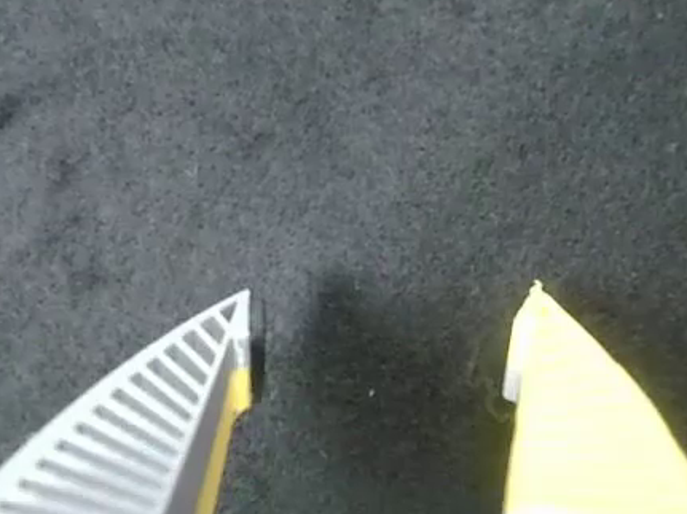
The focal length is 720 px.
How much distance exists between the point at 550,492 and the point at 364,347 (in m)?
0.061

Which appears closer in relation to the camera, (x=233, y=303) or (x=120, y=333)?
(x=233, y=303)

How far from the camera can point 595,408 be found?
0.334ft

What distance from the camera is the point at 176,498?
0.281ft

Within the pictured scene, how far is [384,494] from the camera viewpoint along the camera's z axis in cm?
14.7

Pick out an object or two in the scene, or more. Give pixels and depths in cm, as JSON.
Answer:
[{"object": "black cloth", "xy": [281, 18], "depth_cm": 13.7}]

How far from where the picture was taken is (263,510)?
0.149 metres

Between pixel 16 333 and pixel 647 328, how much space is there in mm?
124

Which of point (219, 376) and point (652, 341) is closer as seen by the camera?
point (219, 376)

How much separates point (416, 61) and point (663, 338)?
0.228ft

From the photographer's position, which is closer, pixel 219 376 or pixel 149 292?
pixel 219 376

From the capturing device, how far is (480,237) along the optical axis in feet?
0.461

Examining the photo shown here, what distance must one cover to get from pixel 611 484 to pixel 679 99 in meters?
0.079

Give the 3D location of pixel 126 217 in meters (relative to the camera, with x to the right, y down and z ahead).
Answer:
(-0.044, -0.008, 0.143)

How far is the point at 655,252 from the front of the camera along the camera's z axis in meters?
0.140

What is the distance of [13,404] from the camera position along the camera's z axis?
0.489 ft

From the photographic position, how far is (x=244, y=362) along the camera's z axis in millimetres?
115

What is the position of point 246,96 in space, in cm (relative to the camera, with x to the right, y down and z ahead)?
(-1.9, -3.2, 13.9)
